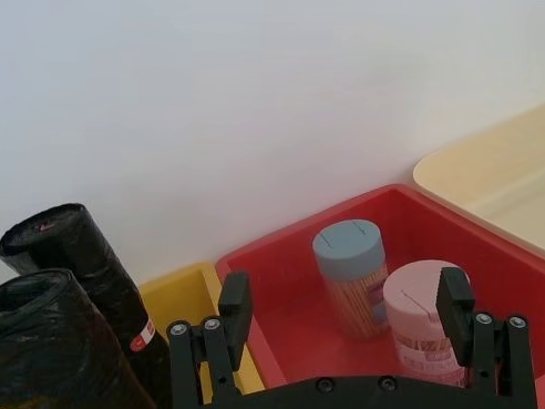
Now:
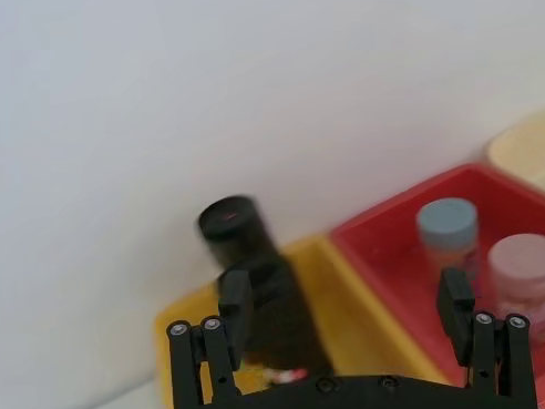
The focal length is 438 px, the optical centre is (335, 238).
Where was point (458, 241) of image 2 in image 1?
[356, 269]
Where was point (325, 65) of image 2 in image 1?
[207, 61]
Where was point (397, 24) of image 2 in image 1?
[294, 19]
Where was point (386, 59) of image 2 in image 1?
[283, 59]
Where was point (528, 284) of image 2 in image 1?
[426, 322]
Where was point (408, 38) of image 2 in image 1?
[309, 36]
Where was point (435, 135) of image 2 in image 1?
[351, 152]
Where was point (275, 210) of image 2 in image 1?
[151, 230]
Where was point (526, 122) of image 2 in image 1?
[458, 143]
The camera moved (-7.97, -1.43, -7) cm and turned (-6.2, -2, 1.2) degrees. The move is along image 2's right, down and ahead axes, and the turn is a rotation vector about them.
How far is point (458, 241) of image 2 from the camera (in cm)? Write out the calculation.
Match in image 1: (356, 269)
Lens distortion: small
With the camera's turn undone = (356, 269) rotated by (6.2, 2, -1.2) degrees = (371, 221)
Parallax in x = 371 − 458 = -87 px
Pixels from centre = 371 − 335 = 36 px
Depth = (focal length × move right − pixels from centre × move ahead) / parallax = (438 × (-7.97) − 36 × (-7)) / (-87) = (-3490.86 − (-252)) / (-87) = -3238.86 / (-87) = 37.2 cm
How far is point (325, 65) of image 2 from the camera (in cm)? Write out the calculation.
Match in image 1: (207, 61)
Lens distortion: small
With the camera's turn undone = (207, 61) rotated by (6.2, 2, -1.2) degrees = (213, 8)
Parallax in x = 213 − 325 = -112 px
Pixels from centre = 213 − 335 = -122 px
Depth = (focal length × move right − pixels from centre × move ahead) / parallax = (438 × (-7.97) − (-122) × (-7)) / (-112) = (-3490.86 − 854) / (-112) = -4344.86 / (-112) = 38.8 cm
